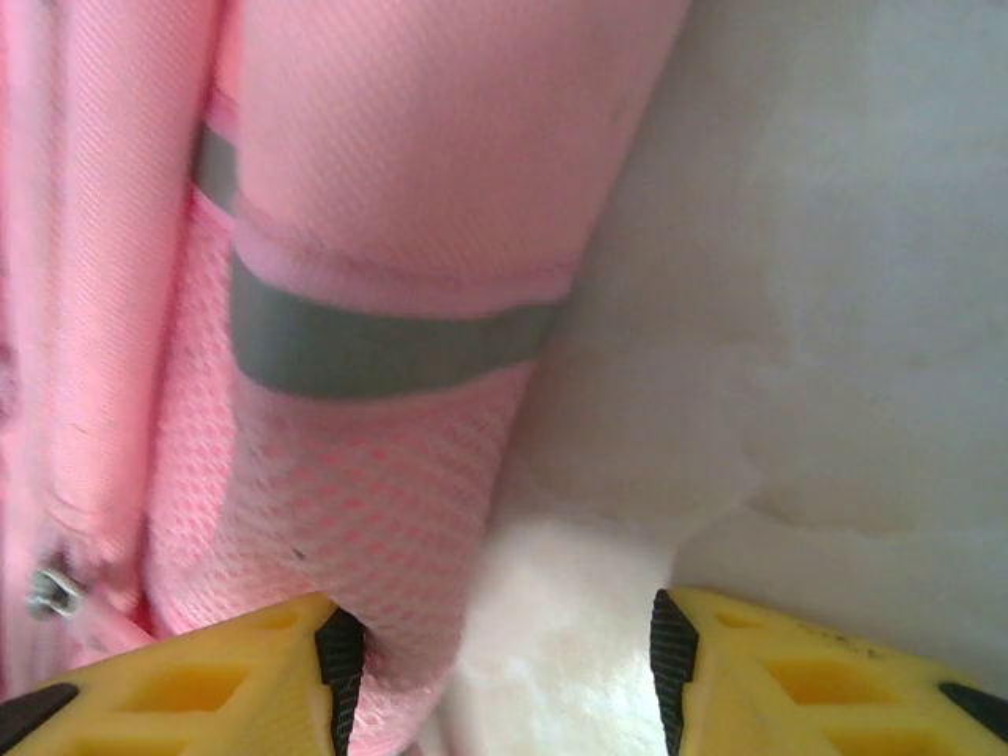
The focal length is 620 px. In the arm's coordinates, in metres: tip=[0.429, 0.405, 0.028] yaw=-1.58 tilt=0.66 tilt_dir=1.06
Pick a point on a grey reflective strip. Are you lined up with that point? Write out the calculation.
Grey reflective strip: pixel (303, 347)
Going straight down, the gripper lands at: (560, 578)
Gap right in the image: about -0.011 m
Gap up in the image: about 0.042 m
Image right, in the arm's axes = (cos(yaw), sin(yaw)) = (cos(-1.58), sin(-1.58)) = (-0.009, -1.000)
Image up, in the arm's axes = (-sin(yaw), cos(yaw)) = (1.000, -0.009)
Move = gap right * image right + gap up * image up = -0.011 * (-0.009, -1.000) + 0.042 * (1.000, -0.009) = (0.042, 0.011) m
New position = tip + move = (0.429, 0.405) + (0.042, 0.011) = (0.471, 0.416) m
Distance to move = sqrt(0.042^2 + 0.011^2) = 0.043 m
Lined up (within 0.02 m)? 0.043 >= 0.02, so no
